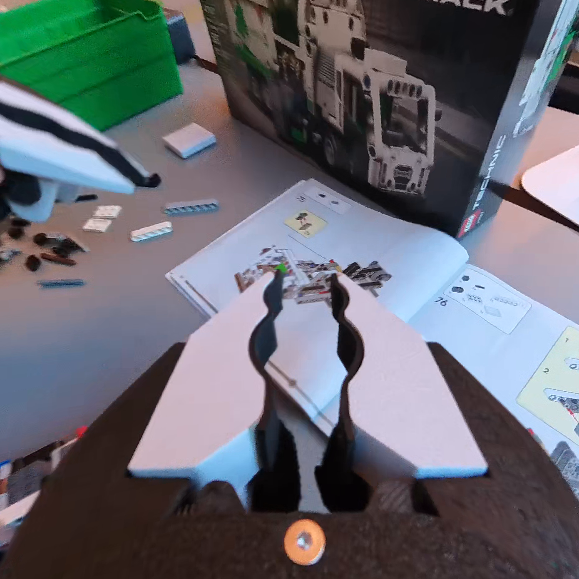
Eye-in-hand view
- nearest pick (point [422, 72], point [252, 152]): Point [422, 72].
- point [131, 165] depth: 0.236 m.
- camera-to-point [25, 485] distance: 0.170 m.
